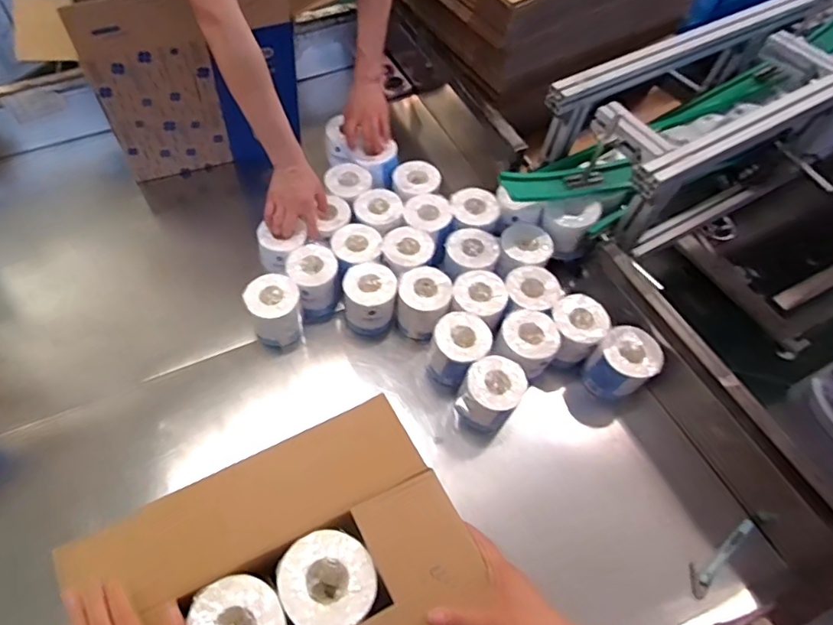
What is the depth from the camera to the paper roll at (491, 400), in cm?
94.0
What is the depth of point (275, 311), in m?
0.986
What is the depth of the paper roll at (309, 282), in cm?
105.7
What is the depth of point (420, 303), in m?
0.971
